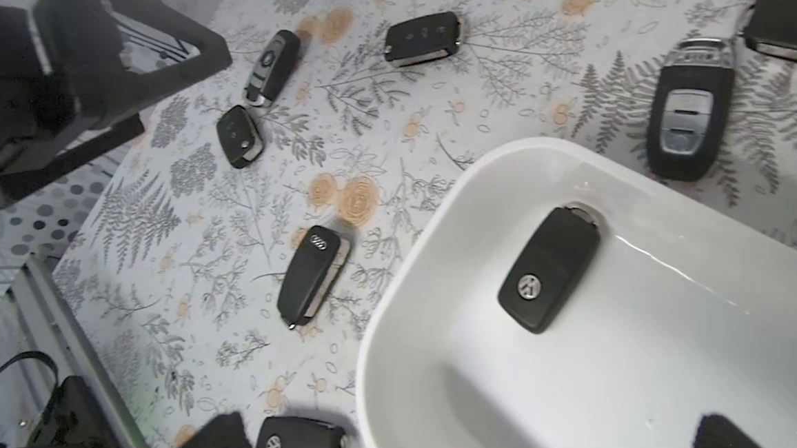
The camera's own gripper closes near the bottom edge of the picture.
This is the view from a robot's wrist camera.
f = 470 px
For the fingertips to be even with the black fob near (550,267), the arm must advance 14.2 cm.
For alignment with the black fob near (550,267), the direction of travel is right.
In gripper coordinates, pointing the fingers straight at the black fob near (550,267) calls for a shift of 4.3 cm to the right and 6.5 cm down.
